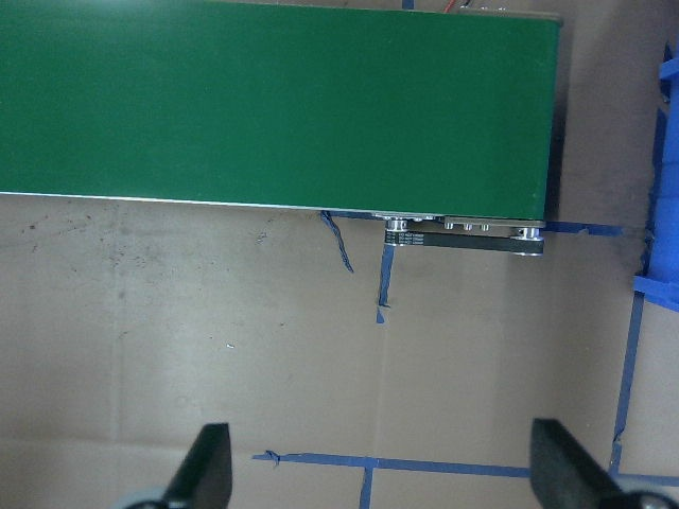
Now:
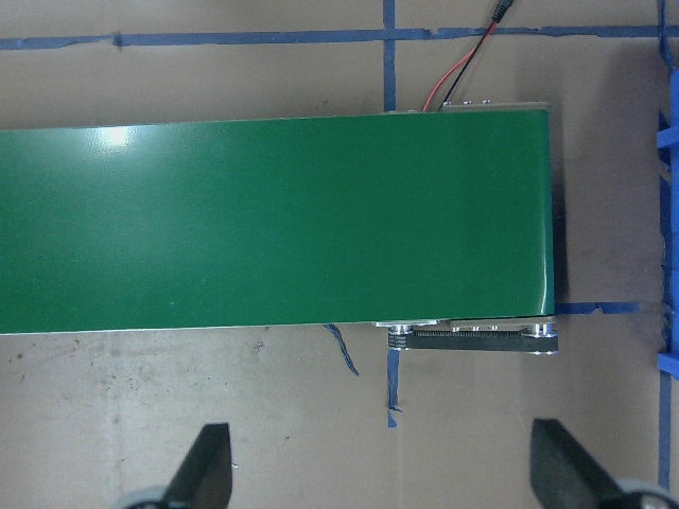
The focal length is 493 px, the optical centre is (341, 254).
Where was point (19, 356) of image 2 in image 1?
[32, 227]
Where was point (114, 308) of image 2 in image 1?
[129, 176]
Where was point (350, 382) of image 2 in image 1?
[345, 277]
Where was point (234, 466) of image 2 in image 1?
[230, 346]
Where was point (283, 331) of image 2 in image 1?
[286, 224]
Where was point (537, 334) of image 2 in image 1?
[525, 237]
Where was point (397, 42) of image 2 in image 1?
out of view
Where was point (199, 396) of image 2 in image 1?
[202, 279]
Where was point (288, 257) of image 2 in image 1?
[298, 142]
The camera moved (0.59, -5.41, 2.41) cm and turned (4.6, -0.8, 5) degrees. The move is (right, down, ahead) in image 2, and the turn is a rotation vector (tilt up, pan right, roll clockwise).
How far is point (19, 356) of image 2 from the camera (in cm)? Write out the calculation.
Same point in image 1: (32, 227)
Lens distortion: small
Without the rotation = (32, 227) rotated by (-4.6, 0.8, -5) degrees = (42, 293)
Parallax in y = 293 - 356 = -63 px
Pixels from centre = 293 - 254 = 39 px
Depth = (focal length * move down - pixels from centre * move ahead) / parallax = (493 * (-5.41) - 39 * 2.41) / (-63) = (-2667.13 - 93.99) / (-63) = -2761.12 / (-63) = 43.8 cm
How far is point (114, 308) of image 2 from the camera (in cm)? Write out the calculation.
Same point in image 1: (129, 176)
Lens distortion: small
Without the rotation = (129, 176) rotated by (-4.6, 0.8, -5) degrees = (135, 235)
Parallax in y = 235 - 308 = -73 px
Pixels from centre = 235 - 254 = -19 px
Depth = (focal length * move down - pixels from centre * move ahead) / parallax = (493 * (-5.41) - (-19) * 2.41) / (-73) = (-2667.13 - (-45.79)) / (-73) = -2621.34 / (-73) = 35.9 cm
